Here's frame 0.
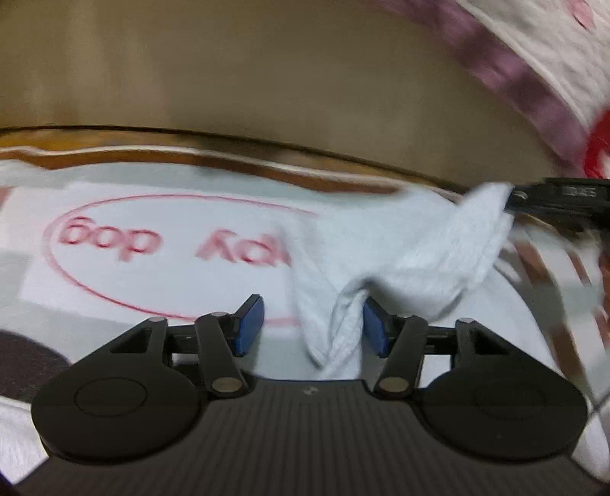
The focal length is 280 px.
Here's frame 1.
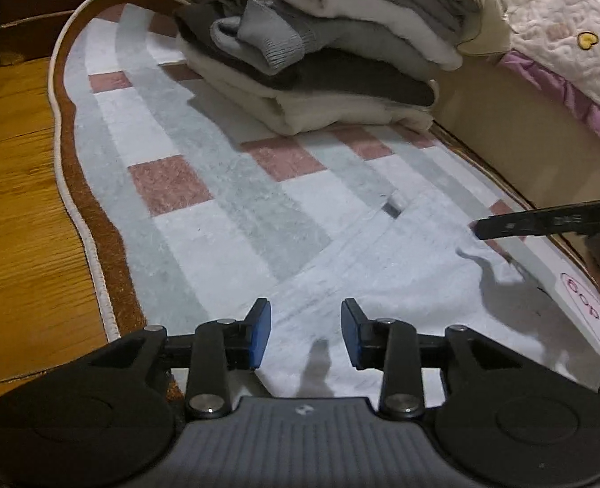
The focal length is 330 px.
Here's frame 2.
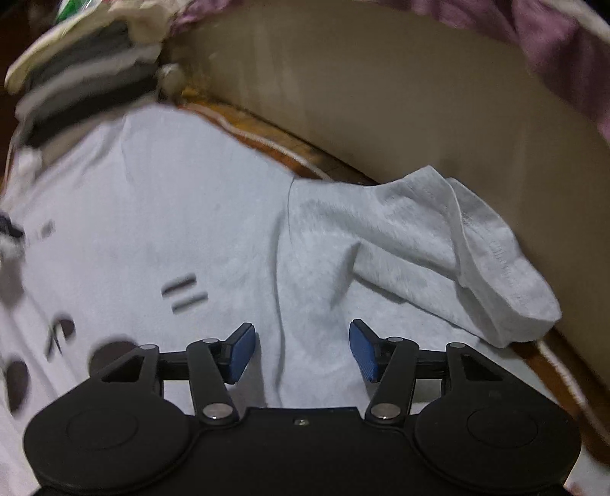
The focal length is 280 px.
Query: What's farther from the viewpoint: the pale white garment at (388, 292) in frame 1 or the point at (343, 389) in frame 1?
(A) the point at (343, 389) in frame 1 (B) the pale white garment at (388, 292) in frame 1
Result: B
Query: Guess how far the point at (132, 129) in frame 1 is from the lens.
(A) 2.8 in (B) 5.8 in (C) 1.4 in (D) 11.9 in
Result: D
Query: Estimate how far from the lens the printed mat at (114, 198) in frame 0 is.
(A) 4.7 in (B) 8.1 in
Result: B
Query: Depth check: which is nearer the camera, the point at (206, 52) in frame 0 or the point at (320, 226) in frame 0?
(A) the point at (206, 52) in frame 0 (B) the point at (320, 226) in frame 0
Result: A
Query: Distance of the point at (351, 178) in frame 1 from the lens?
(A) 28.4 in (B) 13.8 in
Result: B
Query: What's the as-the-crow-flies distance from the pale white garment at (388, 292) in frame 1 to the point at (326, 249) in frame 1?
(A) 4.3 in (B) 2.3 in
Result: B
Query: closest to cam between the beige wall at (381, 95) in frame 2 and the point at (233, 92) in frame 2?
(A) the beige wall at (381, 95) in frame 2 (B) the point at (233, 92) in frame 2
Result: A
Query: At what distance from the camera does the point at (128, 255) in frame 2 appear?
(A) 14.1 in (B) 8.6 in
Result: B
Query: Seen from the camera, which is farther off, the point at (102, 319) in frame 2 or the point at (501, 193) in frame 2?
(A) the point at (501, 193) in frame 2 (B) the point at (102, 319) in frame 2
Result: B
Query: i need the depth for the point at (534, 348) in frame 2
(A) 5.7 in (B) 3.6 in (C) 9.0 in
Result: A
